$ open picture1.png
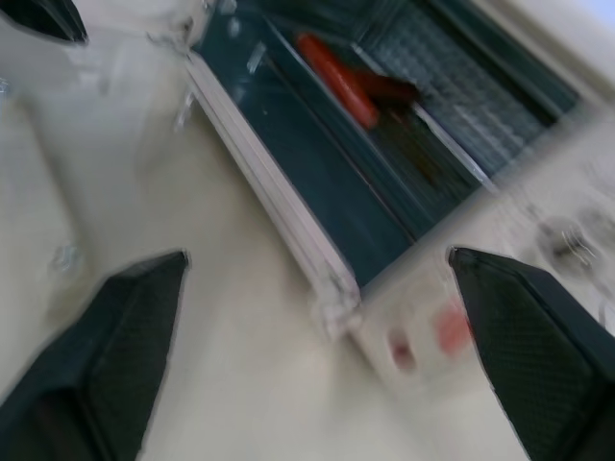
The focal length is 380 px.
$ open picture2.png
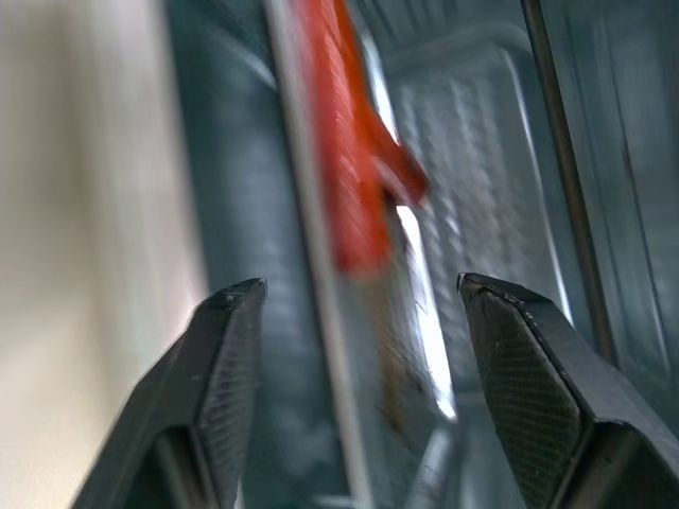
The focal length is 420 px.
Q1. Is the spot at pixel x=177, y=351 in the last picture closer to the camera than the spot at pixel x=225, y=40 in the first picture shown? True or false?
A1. true

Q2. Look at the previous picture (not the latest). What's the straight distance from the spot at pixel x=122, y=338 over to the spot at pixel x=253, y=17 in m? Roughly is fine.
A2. ~0.30 m

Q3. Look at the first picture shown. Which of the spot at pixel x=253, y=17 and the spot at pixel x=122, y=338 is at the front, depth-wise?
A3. the spot at pixel x=122, y=338

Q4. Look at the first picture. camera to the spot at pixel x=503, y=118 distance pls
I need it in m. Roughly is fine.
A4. ~0.32 m

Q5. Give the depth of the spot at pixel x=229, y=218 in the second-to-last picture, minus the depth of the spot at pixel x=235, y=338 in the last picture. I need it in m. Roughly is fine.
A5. 0.20 m

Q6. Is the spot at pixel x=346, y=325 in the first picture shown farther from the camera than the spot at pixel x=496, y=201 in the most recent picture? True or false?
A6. false

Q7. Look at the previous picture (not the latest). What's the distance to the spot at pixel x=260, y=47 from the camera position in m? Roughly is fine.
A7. ~0.32 m

